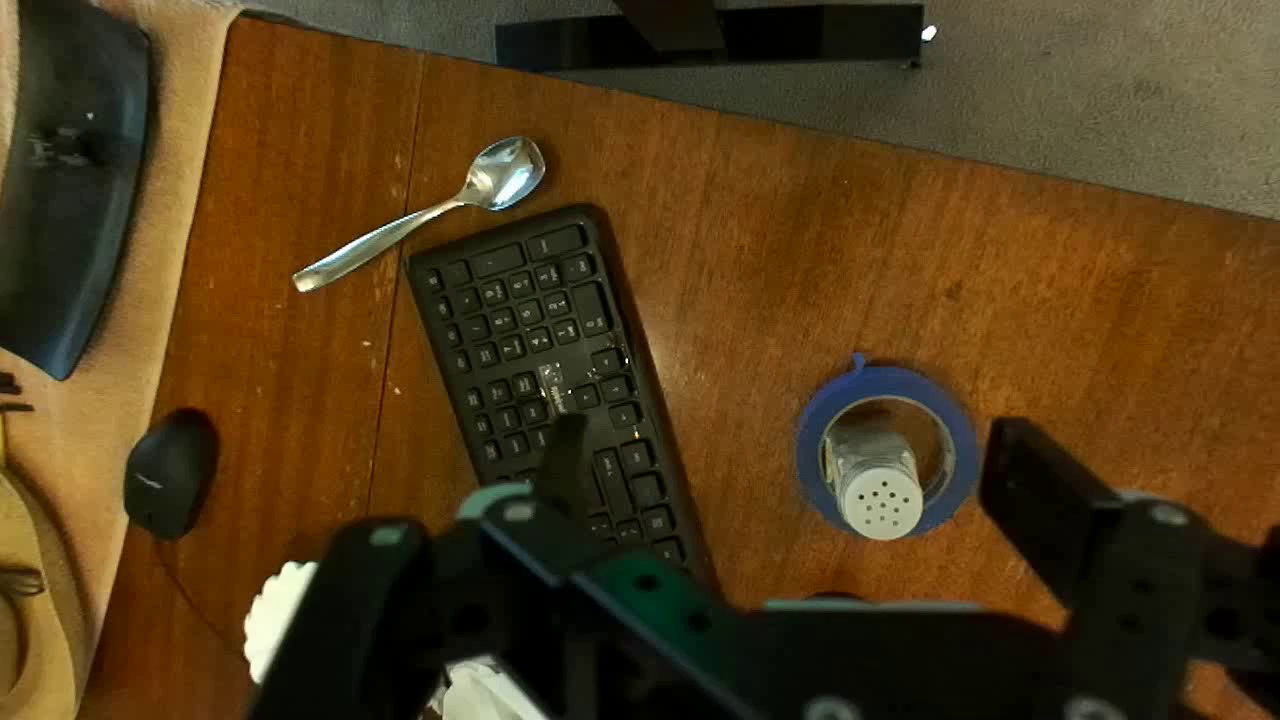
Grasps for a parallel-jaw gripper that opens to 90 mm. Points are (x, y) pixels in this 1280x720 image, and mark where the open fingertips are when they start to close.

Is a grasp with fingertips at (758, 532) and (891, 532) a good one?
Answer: No

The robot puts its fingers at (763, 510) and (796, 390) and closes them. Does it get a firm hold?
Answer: No

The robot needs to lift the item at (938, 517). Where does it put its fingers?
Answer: [[846, 541], [877, 414]]

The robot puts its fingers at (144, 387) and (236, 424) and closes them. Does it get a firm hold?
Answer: No

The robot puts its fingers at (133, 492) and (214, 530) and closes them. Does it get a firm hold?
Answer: Yes

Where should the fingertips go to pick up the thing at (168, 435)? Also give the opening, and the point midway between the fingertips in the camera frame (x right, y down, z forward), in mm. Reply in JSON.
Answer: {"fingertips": [[145, 422], [224, 501]], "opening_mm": 87, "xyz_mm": [-358, 77, 571]}

